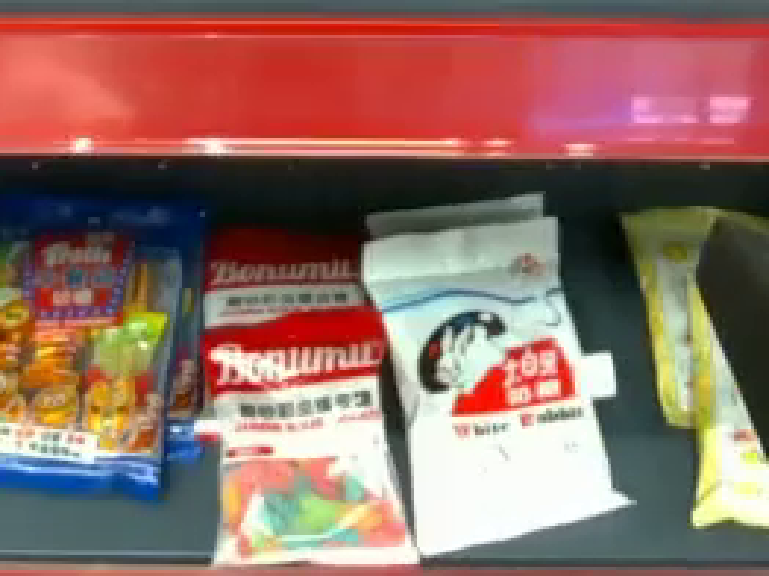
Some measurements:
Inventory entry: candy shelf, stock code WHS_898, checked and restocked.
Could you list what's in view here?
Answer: There are blue-edged, red-and-white, white and yellow snack or candy bags on a dark shelf, a wide red panel above them, and a dark object at the right edge.
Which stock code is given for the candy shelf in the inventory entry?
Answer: WHS_898
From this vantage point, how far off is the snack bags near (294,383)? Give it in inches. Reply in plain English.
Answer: Roughly 24.8 inches.
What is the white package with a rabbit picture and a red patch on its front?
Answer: It is a bag of White Rabbit candy.
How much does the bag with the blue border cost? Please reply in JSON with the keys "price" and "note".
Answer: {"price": null, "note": "The price can't be told from this photo."}
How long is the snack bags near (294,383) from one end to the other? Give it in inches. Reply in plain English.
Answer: close to 6.5 inches
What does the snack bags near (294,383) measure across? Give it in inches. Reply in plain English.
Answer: Best guess: 4.1 inches.
